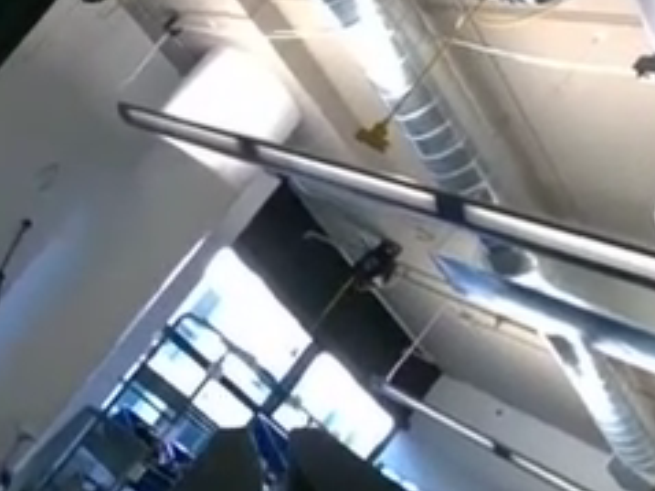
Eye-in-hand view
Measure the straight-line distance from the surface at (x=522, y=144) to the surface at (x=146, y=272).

2.20 m.

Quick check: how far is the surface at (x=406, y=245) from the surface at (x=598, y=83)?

2.34 m.

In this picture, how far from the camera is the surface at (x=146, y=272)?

5.08 m.

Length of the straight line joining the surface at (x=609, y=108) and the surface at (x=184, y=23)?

2.57 m.

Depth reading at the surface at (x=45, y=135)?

4.95 m.

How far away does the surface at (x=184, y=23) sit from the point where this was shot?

5.15 m.

